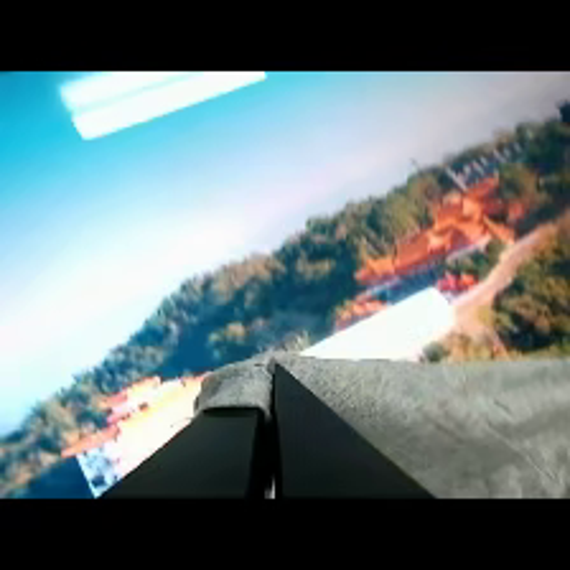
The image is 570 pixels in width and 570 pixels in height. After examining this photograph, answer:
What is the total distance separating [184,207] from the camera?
69.0 cm

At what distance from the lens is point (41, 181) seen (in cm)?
69.5

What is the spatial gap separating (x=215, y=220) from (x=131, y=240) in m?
0.095

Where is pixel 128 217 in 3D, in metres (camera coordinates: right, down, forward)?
(-0.153, -0.086, 0.681)

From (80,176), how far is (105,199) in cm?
4.4

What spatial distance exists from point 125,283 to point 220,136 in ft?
0.723

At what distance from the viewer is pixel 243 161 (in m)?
0.720

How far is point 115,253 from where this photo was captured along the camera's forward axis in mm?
661

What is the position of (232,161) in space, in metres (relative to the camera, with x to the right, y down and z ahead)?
(-0.039, -0.157, 0.720)

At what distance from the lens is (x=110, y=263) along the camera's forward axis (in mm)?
656

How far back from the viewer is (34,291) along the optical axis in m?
0.637

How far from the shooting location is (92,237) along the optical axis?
66.8 cm

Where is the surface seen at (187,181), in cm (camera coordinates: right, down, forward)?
(-9.1, -13.0, 70.5)

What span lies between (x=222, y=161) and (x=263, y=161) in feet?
0.157

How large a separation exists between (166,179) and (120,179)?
2.06 inches

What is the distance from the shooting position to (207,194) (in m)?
0.698

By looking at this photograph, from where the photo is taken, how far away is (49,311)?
2.060 ft
